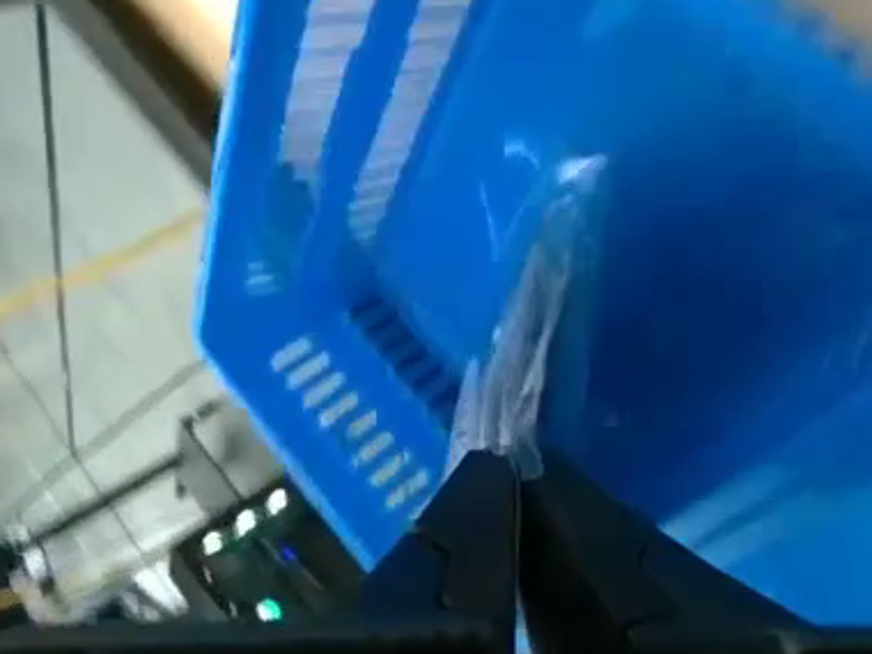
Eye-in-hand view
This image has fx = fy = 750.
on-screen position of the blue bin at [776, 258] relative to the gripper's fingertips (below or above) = above
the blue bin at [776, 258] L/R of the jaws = right
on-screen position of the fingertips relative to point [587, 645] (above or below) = above
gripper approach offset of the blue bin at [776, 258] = 3 centimeters
